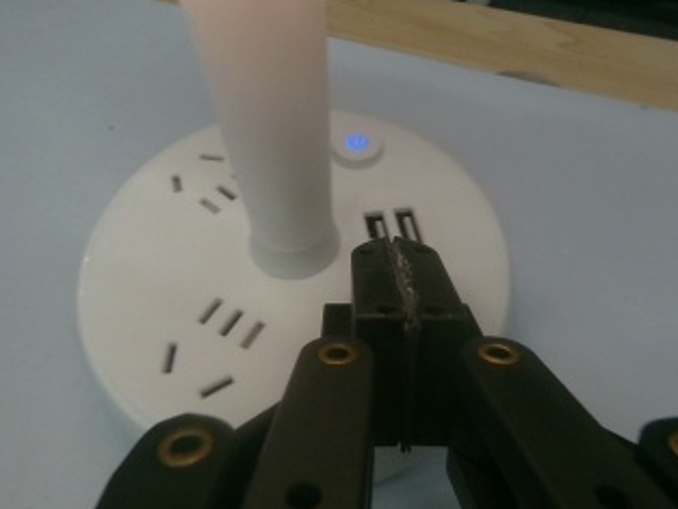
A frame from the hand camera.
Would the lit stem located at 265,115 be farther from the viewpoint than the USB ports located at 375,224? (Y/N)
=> N
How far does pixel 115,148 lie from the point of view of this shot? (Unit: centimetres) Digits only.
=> 19
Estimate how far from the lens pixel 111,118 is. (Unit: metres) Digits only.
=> 0.20
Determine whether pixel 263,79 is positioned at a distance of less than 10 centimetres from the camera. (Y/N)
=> Y
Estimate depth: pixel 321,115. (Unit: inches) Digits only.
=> 4
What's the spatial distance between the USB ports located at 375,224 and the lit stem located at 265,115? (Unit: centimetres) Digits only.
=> 6
